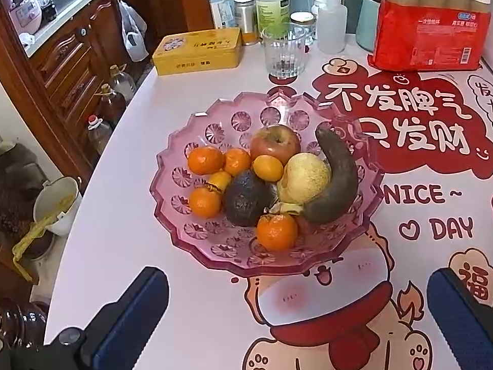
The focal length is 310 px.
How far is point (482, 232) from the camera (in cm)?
38.0
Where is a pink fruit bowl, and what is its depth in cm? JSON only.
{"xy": [174, 194], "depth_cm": 36.1}
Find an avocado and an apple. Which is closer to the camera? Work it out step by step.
Avocado: pixel (248, 199), depth ≈ 35.2 cm
Apple: pixel (276, 143), depth ≈ 39.3 cm
Compare the depths: 35.2 < 39.3
Closer: avocado
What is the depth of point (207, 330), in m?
0.312
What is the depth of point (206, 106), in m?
0.534
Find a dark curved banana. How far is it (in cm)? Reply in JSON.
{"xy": [337, 184], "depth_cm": 34.3}
